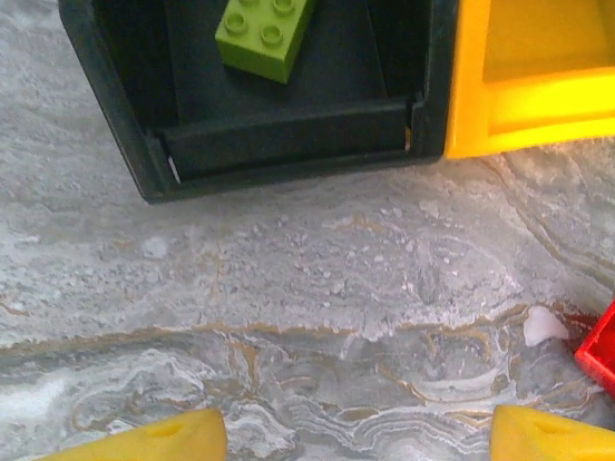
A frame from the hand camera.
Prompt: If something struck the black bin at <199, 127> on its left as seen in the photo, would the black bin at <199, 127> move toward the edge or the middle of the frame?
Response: the middle

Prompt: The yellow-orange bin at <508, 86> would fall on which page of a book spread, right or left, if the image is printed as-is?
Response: right

